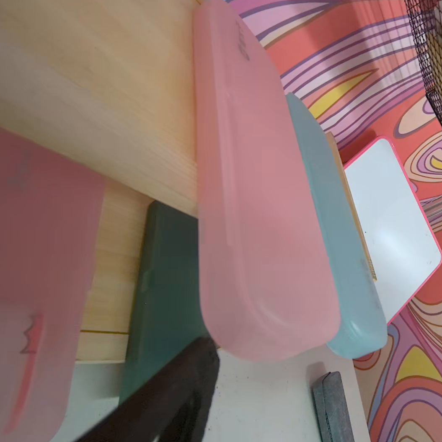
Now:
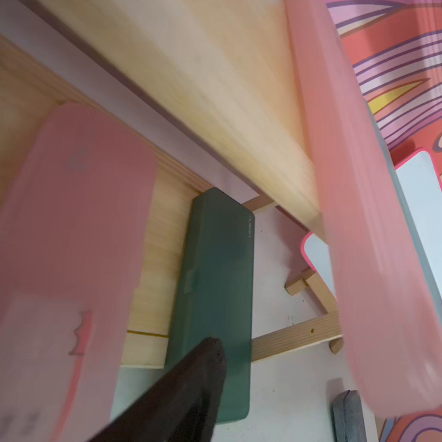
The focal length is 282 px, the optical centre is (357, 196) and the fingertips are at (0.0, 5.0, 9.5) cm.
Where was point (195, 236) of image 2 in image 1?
[150, 240]
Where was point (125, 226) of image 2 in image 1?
[73, 235]
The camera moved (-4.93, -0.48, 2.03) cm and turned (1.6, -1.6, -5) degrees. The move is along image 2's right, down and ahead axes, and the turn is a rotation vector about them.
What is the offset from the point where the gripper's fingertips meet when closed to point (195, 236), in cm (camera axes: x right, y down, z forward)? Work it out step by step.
Same point in image 1: (150, 240)
Lens distortion: small
Without the rotation = (150, 240) rotated by (-1.6, 1.6, 5) degrees = (158, 230)
Parallax in x = 158 − 195 = -37 px
Pixels from centre = 158 − 357 = -199 px
Depth = (focal length × move right − pixels from centre × move ahead) / parallax = (282 × (-4.93) − (-199) × 2.03) / (-37) = (-1390.26 − (-403.97)) / (-37) = -986.29 / (-37) = 26.7 cm
Right of the camera ≈ -15.5 cm
Down from the camera ≈ 3.6 cm
From the fingertips = (right, down, depth) − fingertips = (-15.5, 3.6, 26.7) − (0.0, 5.0, 9.5) = (-15.5, -1.4, 17.2) cm
Between the fingers? no
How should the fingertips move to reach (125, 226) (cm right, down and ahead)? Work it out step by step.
Same point in image 1: (73, 235)
Lens distortion: small
Without the rotation = (73, 235) rotated by (-1.6, 1.6, 5) degrees = (85, 218)
Parallax in x = 85 − 125 = -40 px
Pixels from centre = 85 − 357 = -272 px
Depth = (focal length × move right − pixels from centre × move ahead) / parallax = (282 × (-4.93) − (-272) × 2.03) / (-40) = (-1390.26 − (-552.16)) / (-40) = -838.1 / (-40) = 21.0 cm
Right of the camera ≈ -17.4 cm
Down from the camera ≈ 2.1 cm
From the fingertips = (right, down, depth) − fingertips = (-17.4, 2.1, 21.0) − (0.0, 5.0, 9.5) = (-17.4, -2.9, 11.5) cm
Between the fingers? no
